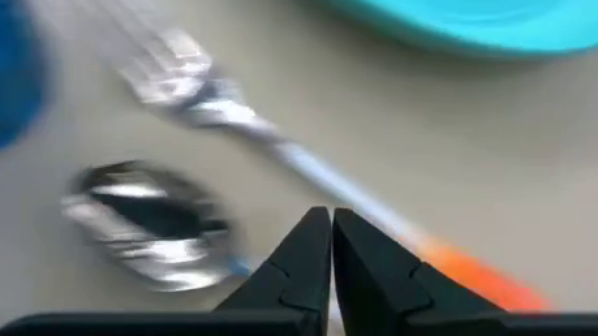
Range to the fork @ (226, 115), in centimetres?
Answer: I'd estimate 14.9cm.
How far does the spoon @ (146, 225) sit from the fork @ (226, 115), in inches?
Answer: Roughly 1.8in.
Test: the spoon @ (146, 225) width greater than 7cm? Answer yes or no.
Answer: no
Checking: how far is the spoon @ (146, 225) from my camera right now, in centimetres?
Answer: Roughly 13.2cm from the viewpoint.
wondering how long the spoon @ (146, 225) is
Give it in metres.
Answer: That's around 0.057m.
